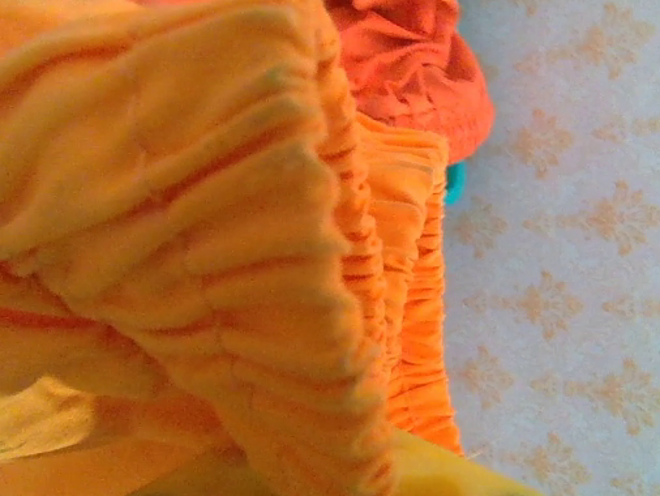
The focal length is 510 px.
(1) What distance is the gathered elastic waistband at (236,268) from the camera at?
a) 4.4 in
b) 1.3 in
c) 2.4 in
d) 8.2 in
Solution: c)
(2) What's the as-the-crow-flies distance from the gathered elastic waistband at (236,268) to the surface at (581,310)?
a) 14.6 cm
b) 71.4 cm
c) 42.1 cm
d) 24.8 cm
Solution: c)
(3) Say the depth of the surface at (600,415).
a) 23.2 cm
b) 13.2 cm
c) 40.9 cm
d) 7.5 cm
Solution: c)
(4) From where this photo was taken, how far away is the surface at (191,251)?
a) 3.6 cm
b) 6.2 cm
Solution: b)
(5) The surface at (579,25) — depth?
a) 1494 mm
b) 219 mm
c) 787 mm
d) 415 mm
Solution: d)
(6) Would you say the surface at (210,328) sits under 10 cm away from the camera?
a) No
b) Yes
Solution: b)
